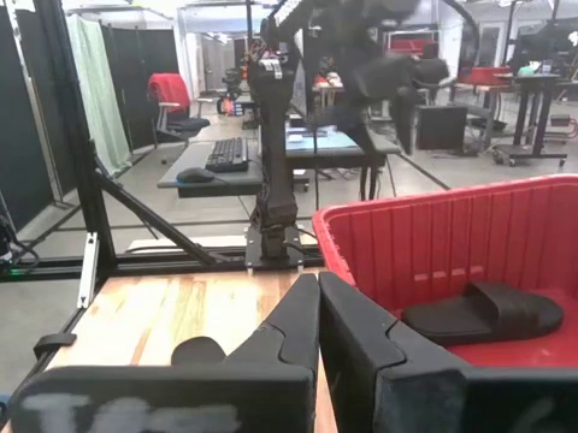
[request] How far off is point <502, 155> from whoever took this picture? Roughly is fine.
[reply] Approximately 474 cm.
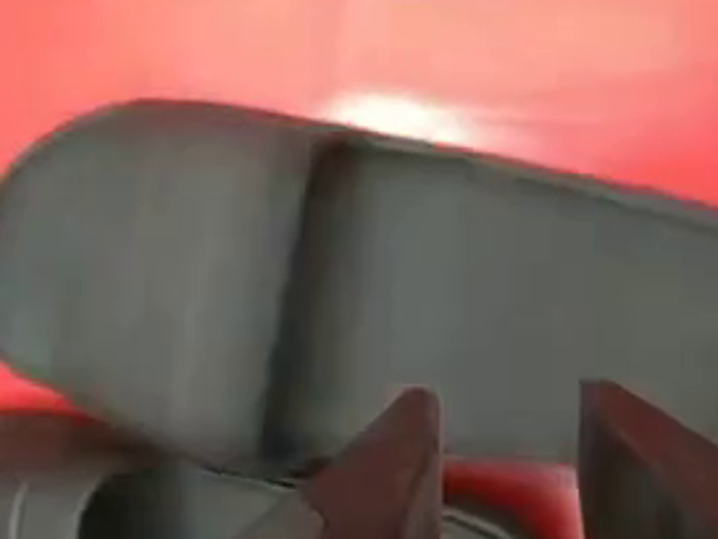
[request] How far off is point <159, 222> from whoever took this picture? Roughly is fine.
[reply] Approximately 24 cm.
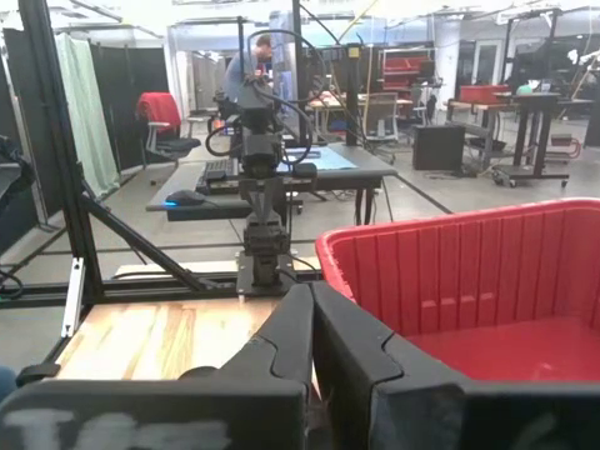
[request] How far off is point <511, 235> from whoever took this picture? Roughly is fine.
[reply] Approximately 64 cm.
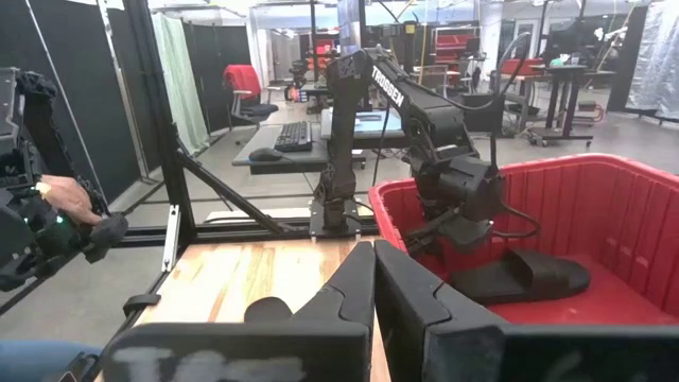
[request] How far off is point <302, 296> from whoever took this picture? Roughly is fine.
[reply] Approximately 65 cm.
